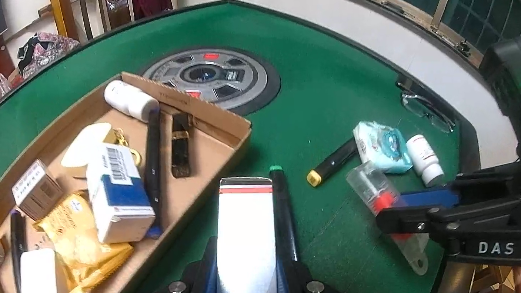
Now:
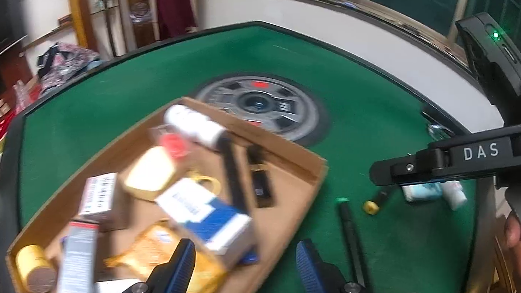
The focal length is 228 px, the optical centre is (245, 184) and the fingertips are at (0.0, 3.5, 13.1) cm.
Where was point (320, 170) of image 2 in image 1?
[245, 134]
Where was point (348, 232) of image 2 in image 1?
[278, 203]
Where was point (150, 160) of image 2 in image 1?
[84, 137]
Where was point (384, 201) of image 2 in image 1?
[332, 171]
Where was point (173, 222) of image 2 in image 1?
[89, 193]
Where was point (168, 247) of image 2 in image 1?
[75, 215]
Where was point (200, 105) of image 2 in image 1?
[135, 79]
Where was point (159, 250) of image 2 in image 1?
[68, 217]
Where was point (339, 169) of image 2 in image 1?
[280, 135]
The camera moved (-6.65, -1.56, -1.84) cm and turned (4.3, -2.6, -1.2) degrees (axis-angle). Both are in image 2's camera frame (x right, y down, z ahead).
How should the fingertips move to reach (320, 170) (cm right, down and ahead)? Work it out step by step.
In image 1: (245, 134)
Lens distortion: small
Corrected for the turn = (245, 134) rotated by (-4.3, 2.6, 1.2) degrees = (256, 152)
Parallax in x = 256 - 320 = -64 px
Pixels from centre = 256 - 245 = 11 px
Depth = (focal length * move right - pixels from centre * move ahead) / parallax = (228 * (-6.65) - 11 * (-1.84)) / (-64) = (-1516.2 - (-20.24)) / (-64) = -1495.96 / (-64) = 23.4 cm
Right of the camera ≈ 8.0 cm
Down from the camera ≈ -1.5 cm
From the fingertips = (right, down, depth) - fingertips = (8.0, -1.5, 23.4) - (0.0, 3.5, 13.1) = (8.0, -5.0, 10.3) cm
Between the fingers? no
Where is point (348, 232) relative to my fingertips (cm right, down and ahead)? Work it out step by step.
In image 1: (278, 203)
Lens distortion: too large to triangulate
Depth by eye ≈ 20.7 cm
Right of the camera ≈ 10.2 cm
Down from the camera ≈ 4.8 cm
From the fingertips = (right, down, depth) - fingertips = (10.2, 4.8, 20.7) - (0.0, 3.5, 13.1) = (10.2, 1.3, 7.6) cm
Between the fingers? no
